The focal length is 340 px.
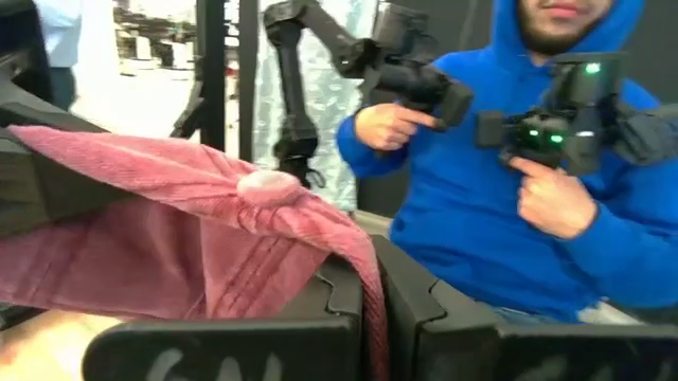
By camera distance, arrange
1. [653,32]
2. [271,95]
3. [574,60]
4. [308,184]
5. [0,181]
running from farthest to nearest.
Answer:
[271,95] > [653,32] > [308,184] > [574,60] > [0,181]

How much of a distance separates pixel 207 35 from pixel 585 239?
63.3 centimetres

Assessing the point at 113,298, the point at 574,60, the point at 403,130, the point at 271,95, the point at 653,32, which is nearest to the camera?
the point at 113,298

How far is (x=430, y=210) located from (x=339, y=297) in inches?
25.51

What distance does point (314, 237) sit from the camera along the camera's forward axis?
88 millimetres

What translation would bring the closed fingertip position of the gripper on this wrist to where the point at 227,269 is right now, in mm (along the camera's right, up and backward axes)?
(-53, -10, -19)

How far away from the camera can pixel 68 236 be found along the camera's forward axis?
0.441 feet

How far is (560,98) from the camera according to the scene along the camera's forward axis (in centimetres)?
44.4

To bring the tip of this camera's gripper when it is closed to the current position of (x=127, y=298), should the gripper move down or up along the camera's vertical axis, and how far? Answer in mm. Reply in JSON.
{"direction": "down", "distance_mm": 25}

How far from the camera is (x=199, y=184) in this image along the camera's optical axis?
3.72 inches

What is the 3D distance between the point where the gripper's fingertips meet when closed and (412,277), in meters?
0.035

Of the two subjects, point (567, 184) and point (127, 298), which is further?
point (567, 184)

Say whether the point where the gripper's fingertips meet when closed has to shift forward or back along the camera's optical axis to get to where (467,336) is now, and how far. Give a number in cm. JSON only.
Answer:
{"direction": "back", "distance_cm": 6.7}

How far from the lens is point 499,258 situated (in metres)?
0.599

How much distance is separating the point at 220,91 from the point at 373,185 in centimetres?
211.6

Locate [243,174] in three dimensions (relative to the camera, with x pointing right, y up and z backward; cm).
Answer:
(-2.8, 0.6, -9.8)

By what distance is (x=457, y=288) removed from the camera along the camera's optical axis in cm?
62.5

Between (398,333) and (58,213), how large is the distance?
13.1 centimetres

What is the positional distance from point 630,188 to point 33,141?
28.25 inches

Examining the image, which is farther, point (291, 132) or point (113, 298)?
point (291, 132)

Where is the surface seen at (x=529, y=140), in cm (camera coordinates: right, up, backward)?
(26.8, 7.6, -48.6)

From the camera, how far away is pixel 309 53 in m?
2.373

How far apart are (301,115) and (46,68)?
59.7 centimetres

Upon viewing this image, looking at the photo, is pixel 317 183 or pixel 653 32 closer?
pixel 317 183

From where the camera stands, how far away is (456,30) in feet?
6.959

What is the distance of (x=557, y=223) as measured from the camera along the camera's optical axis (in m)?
0.502

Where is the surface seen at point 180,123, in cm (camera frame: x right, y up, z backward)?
(-24.1, 10.5, -51.1)
